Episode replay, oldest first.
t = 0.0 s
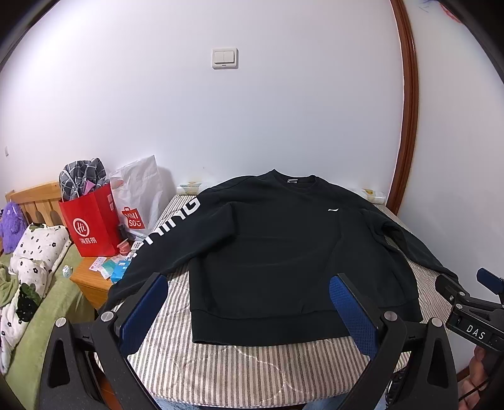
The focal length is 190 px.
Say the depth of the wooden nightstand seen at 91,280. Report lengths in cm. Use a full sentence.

From the lens, the wooden nightstand seen at 91,280 is about 51.2 cm away.

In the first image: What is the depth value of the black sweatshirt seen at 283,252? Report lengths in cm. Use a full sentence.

From the lens, the black sweatshirt seen at 283,252 is about 44.5 cm away.

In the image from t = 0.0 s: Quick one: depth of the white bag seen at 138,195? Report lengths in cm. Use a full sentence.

The white bag seen at 138,195 is at a depth of 60.6 cm.

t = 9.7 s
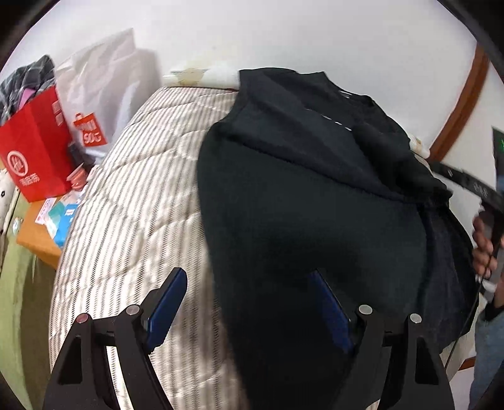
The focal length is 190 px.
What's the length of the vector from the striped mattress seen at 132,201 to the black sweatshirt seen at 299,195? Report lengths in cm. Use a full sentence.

The distance from the striped mattress seen at 132,201 to the black sweatshirt seen at 299,195 is 17.4 cm.

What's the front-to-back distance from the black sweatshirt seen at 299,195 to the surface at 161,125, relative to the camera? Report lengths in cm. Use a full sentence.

The additional distance from the camera to the surface at 161,125, beyond the black sweatshirt seen at 299,195, is 4.7 cm.

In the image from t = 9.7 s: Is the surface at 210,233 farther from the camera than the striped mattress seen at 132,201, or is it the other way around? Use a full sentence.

Between the surface at 210,233 and the striped mattress seen at 132,201, the object deeper in the scene is the striped mattress seen at 132,201.

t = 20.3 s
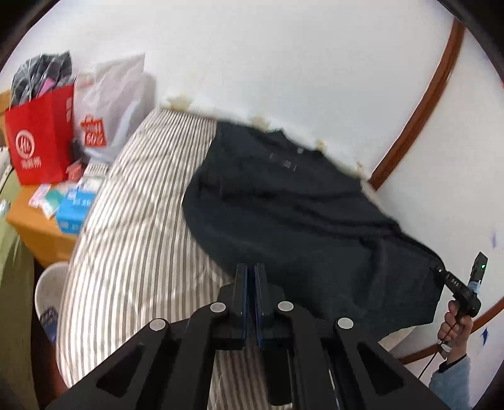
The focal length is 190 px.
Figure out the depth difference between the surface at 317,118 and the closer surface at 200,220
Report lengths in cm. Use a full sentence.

Measured from the camera, the surface at 317,118 sits behind the surface at 200,220 by 34.4 cm.

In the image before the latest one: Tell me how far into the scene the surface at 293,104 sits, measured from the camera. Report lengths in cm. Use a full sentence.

The range from the camera to the surface at 293,104 is 31.1 cm.

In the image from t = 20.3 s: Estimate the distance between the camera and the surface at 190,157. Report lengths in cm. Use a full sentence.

Along the camera's viewing axis, the surface at 190,157 is 35.3 cm out.

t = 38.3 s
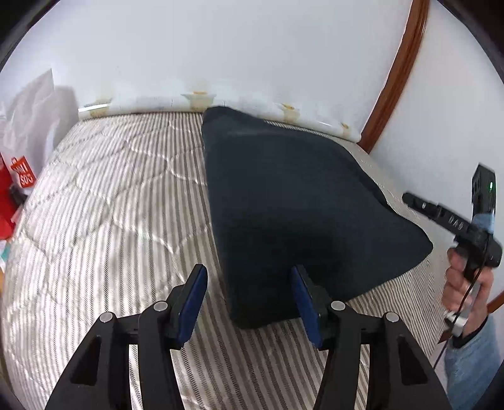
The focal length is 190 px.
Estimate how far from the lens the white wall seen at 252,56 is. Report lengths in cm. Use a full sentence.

The white wall seen at 252,56 is at a depth of 36.0 cm.

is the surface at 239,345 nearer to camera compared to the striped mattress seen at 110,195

yep

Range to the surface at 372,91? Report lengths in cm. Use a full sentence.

The depth of the surface at 372,91 is 50.4 cm.

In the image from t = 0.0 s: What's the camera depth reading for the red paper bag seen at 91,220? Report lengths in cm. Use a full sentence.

The range from the camera to the red paper bag seen at 91,220 is 53.7 cm.

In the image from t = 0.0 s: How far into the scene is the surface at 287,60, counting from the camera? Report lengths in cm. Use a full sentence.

The depth of the surface at 287,60 is 50.9 cm.

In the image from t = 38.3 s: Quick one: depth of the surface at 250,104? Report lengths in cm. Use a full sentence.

Relative to the camera, the surface at 250,104 sits at a depth of 42.5 cm.

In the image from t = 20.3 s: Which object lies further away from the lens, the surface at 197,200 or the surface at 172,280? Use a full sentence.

Between the surface at 172,280 and the surface at 197,200, the one that lies farther from the camera is the surface at 197,200.

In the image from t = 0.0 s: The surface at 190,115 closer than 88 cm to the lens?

yep

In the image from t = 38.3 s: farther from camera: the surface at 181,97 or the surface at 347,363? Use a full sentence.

Of the surface at 181,97 and the surface at 347,363, the one with the larger depth is the surface at 181,97.

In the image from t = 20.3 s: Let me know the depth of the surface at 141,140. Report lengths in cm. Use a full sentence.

The surface at 141,140 appears at a camera distance of 33.1 cm.

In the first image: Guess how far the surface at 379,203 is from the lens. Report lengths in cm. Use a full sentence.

Along the camera's viewing axis, the surface at 379,203 is 71.8 cm out.

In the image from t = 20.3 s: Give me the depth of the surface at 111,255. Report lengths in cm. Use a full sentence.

The camera is separated from the surface at 111,255 by 17.7 cm.

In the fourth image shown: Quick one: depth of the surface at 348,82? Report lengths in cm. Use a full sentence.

Seen from the camera, the surface at 348,82 lies at a depth of 46.8 cm.

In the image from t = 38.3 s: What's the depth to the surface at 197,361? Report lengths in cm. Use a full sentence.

The camera sees the surface at 197,361 at a depth of 11.6 cm.

